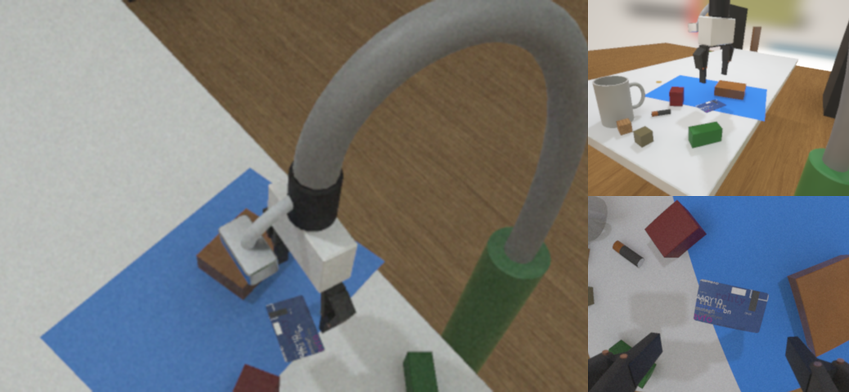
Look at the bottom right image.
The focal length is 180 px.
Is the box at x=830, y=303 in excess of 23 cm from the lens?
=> No.
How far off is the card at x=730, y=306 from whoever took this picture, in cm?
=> Approximately 21.5 cm.
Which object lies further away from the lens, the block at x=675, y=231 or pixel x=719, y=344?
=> Pixel x=719, y=344.
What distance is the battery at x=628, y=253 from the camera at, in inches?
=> Approximately 8.0 in.
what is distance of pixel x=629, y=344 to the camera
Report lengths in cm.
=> Approximately 24.5 cm.
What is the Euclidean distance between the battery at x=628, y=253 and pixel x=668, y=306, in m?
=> Approximately 0.086 m.
